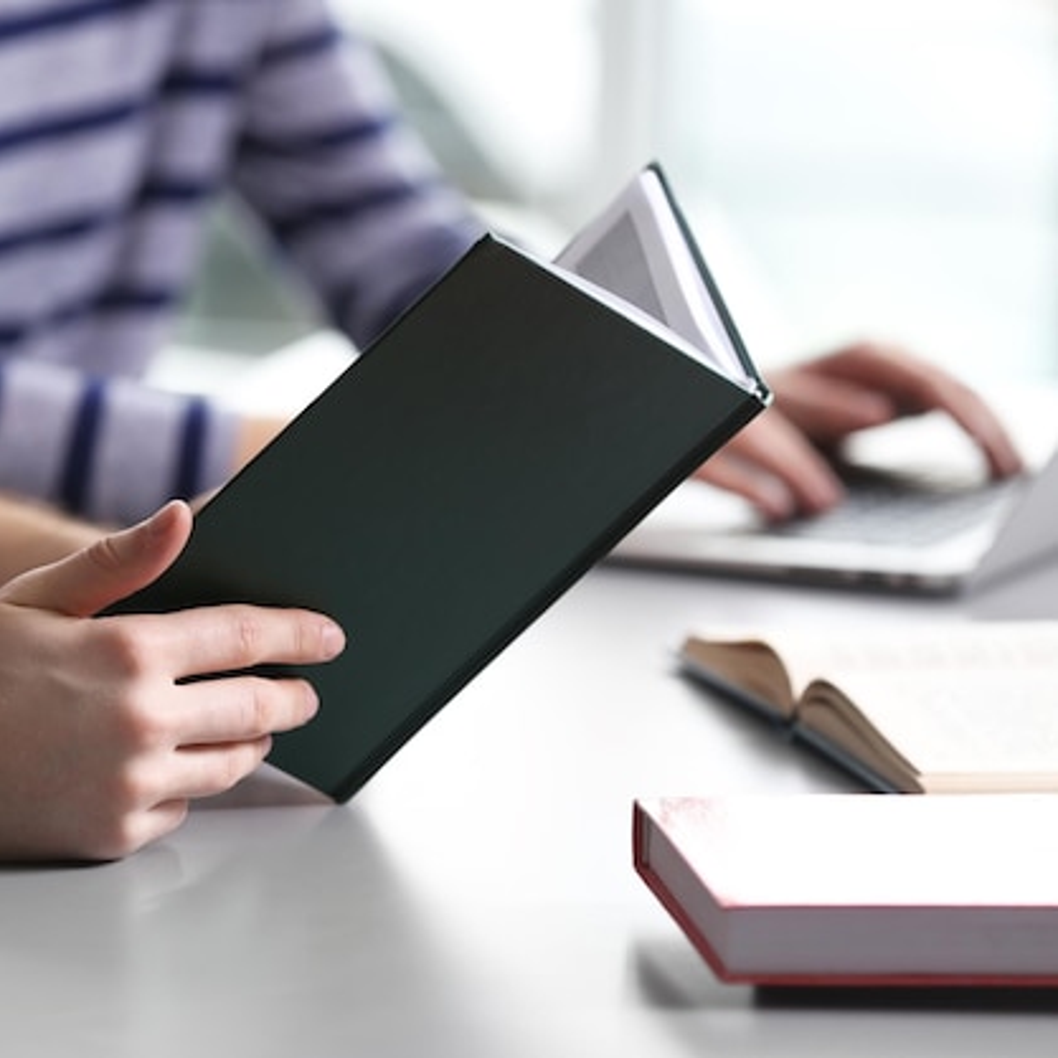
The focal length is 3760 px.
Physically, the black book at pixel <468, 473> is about 0.2 meters in length.
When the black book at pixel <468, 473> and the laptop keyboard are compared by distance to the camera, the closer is the black book.
